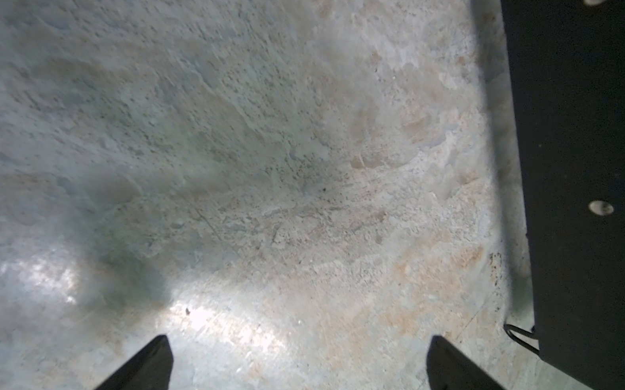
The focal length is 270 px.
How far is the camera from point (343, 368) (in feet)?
0.53

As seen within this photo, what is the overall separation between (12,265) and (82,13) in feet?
0.27

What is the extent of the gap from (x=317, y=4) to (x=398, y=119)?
6.8cm

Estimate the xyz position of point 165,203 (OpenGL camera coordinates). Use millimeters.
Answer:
(-58, -3, -103)

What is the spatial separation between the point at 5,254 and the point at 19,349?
33mm

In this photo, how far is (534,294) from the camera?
0.19 m

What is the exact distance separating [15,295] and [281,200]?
0.326ft

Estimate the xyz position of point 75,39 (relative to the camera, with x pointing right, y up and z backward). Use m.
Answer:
(-0.077, 0.047, -0.082)

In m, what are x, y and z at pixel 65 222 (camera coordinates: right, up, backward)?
(-0.086, -0.009, -0.089)

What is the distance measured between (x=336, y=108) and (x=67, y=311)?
0.13 metres

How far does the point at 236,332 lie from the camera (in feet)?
0.41

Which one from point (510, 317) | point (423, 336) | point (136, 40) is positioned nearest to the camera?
point (136, 40)

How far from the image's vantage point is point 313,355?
0.492 feet

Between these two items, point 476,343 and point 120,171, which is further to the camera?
point 476,343

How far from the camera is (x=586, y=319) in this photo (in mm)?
170

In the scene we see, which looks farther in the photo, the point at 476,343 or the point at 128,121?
the point at 476,343

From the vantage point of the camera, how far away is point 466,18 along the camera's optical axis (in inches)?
6.35

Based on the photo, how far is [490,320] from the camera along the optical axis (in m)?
0.23

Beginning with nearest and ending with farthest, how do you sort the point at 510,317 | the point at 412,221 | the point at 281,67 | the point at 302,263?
the point at 281,67 → the point at 302,263 → the point at 412,221 → the point at 510,317

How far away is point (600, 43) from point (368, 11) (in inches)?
3.75

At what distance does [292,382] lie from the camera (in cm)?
14.7

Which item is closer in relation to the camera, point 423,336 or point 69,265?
point 69,265

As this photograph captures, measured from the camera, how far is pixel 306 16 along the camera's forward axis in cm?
11.7
